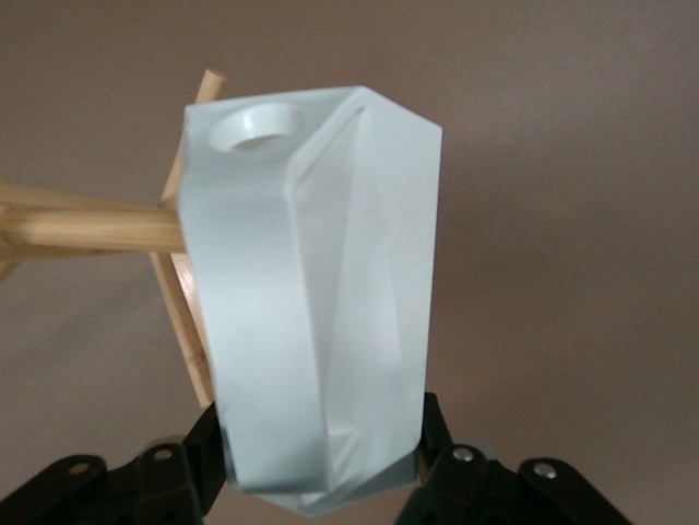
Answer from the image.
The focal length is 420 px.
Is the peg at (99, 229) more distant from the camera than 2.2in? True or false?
true
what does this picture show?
it shows a white faceted object between black gripper fingers, with some light wooden rods beside it against a plain brownish background.
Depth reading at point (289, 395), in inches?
4.1in from the camera.
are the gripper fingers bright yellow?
no, the gripper fingers are black.
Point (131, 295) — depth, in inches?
About 14.6in.
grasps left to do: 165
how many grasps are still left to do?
there are 165 grasps left to do.
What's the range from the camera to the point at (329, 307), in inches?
I'd say 4.2in.
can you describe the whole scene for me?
a white, angular object with a round recess near one end sits between two black gripper fingers. behind it and to the left there's a light wooden frame made of round rods. the background is a plain brownish surface.
